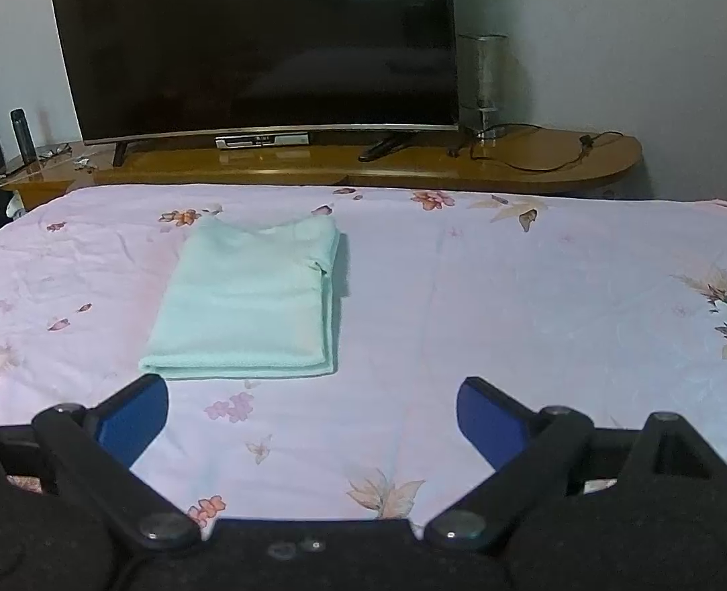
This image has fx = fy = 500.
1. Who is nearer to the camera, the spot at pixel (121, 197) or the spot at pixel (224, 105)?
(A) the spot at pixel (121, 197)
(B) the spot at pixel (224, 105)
A
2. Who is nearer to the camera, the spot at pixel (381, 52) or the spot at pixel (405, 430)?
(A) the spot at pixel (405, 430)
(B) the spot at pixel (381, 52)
A
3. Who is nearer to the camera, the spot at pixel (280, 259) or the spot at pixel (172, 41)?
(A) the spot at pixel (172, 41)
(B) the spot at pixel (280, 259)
B
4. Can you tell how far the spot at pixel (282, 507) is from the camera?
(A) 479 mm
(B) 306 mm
B
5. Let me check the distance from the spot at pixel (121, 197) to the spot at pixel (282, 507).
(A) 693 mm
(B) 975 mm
A
